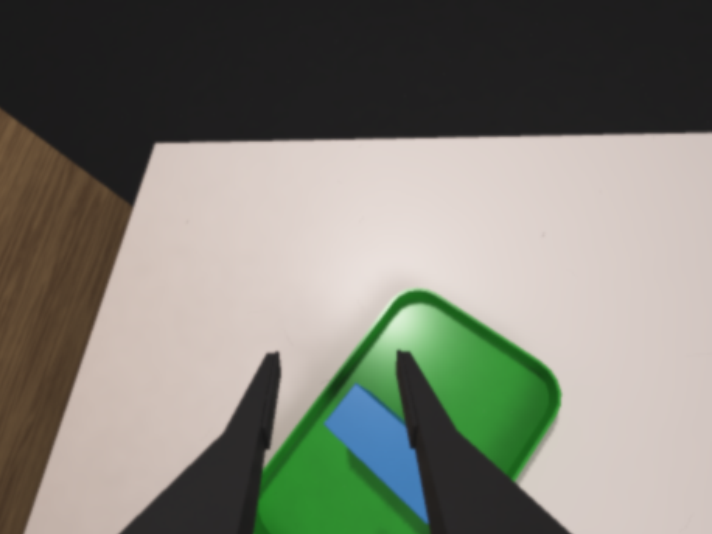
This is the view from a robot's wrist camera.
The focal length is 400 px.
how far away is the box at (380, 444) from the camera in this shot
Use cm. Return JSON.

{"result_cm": 24.7}

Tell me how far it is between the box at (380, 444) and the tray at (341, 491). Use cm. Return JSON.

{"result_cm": 10.4}

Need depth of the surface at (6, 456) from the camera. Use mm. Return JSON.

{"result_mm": 498}

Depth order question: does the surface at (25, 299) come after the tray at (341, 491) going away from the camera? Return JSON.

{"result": true}

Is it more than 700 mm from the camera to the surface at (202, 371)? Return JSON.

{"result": false}

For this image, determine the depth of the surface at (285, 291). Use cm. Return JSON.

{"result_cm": 38.8}

